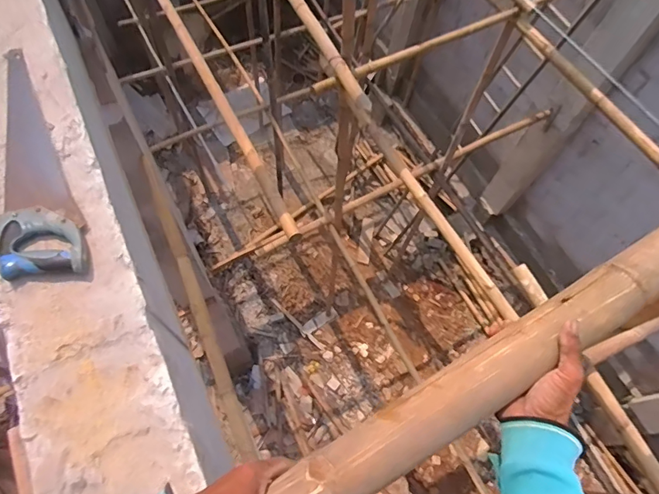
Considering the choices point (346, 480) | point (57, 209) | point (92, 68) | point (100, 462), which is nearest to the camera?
point (346, 480)

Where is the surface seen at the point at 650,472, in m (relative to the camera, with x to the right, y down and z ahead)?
(1.180, 0.835, 1.666)

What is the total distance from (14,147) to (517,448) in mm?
927

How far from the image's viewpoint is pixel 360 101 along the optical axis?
2.111 metres

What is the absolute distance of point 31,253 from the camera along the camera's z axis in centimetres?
65.9

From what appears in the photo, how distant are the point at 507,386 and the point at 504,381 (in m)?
0.014

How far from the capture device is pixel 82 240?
26.74 inches

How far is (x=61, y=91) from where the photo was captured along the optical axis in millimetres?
831

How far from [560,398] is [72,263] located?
67.6 cm

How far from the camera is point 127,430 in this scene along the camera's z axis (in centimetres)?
57.9

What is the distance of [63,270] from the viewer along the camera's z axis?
2.153 ft

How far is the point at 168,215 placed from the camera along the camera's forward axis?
1.794 meters

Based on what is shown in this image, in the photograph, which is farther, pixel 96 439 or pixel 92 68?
pixel 92 68

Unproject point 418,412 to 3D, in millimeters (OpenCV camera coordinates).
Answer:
(92, 173, 459)

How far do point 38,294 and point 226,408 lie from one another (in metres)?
0.933

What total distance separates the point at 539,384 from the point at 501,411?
0.166ft

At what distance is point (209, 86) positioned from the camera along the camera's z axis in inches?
93.96

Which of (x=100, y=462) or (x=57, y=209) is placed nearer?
(x=100, y=462)

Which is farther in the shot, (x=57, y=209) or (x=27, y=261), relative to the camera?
(x=57, y=209)

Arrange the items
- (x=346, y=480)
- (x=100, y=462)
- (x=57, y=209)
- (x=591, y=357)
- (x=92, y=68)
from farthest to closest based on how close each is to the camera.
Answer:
(x=591, y=357) > (x=92, y=68) > (x=57, y=209) > (x=100, y=462) > (x=346, y=480)

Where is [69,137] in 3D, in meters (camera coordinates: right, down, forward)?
(-0.475, -0.198, 0.787)

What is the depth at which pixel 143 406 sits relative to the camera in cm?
59.2

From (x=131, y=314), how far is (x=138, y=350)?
55mm
